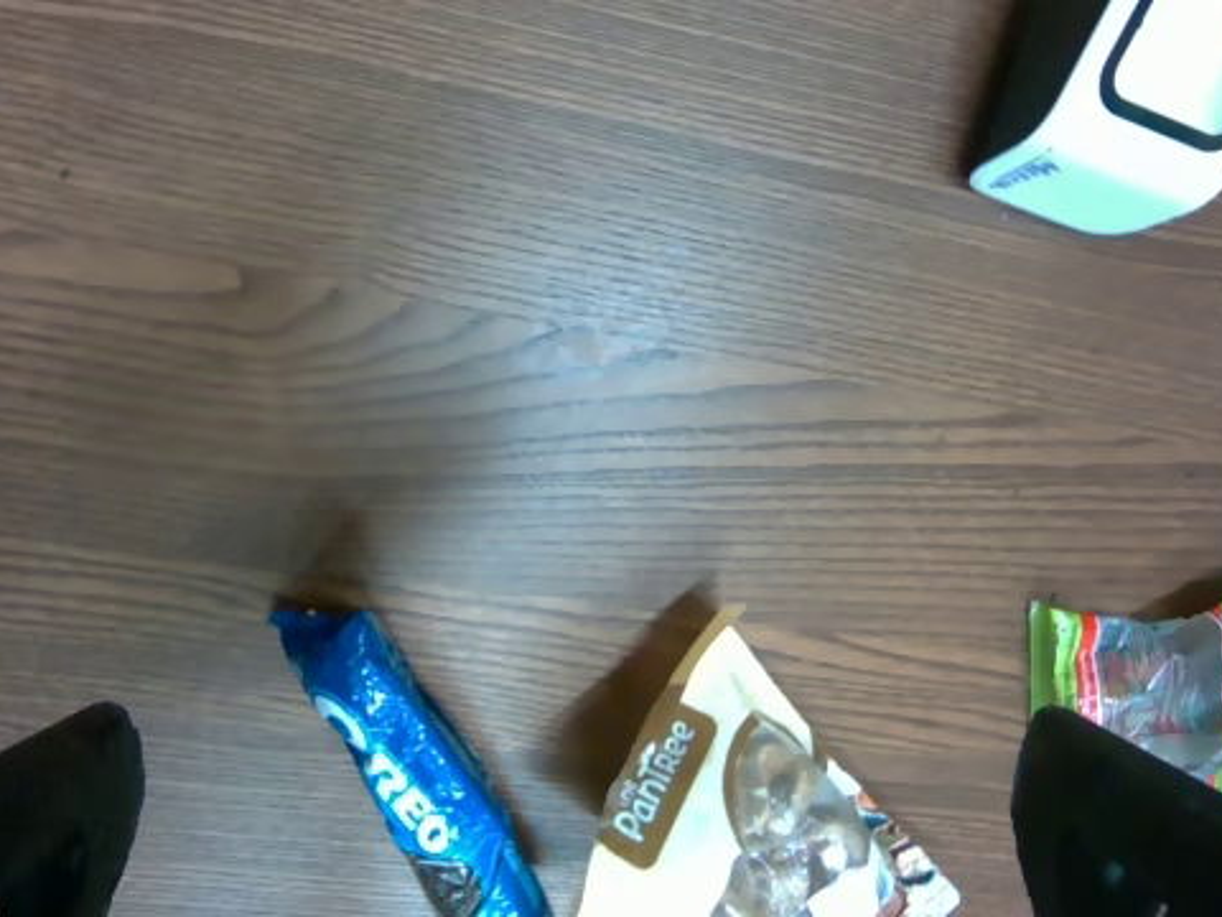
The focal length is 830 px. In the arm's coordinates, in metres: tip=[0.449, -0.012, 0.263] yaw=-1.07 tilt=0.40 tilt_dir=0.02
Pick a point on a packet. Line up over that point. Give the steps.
Packet: pixel (446, 816)
Where the gripper would land: (443, 476)
Gap right in the image ≈ -0.001 m
Gap up in the image ≈ -0.136 m
Image right, in the arm's axes = (cos(yaw), sin(yaw)) = (cos(-1.07), sin(-1.07)) = (0.480, -0.877)
Image up, in the arm's axes = (-sin(yaw), cos(yaw)) = (0.877, 0.480)
Move = gap right × image right + gap up × image up = -0.001 × (0.480, -0.877) + (-0.136) × (0.877, 0.480) = (-0.120, -0.064) m
New position = tip + move = (0.449, -0.012) + (-0.120, -0.064) = (0.329, -0.076) m
Length of the move = √((-0.120)² + (-0.064)²) = 0.136 m
Lined up to begin with (within 0.02 m)? 0.136 ≥ 0.02, so no
